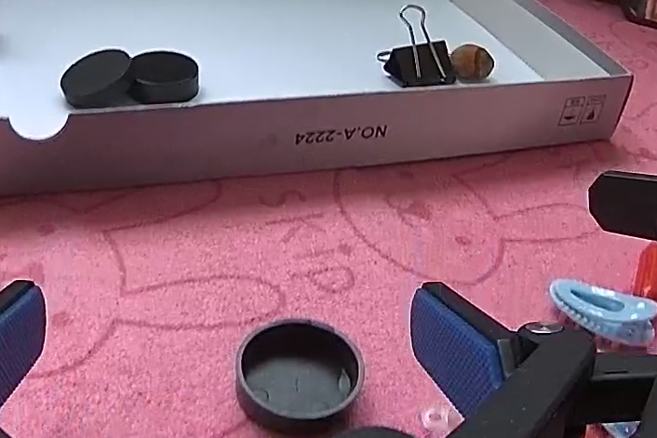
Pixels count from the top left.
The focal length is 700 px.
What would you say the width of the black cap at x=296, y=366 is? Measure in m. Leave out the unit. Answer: 0.035
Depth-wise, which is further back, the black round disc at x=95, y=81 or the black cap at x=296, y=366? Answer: black round disc
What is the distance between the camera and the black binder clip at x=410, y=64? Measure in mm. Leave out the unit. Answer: 342
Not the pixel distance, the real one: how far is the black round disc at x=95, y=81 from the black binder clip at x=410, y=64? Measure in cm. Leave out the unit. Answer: 15.6
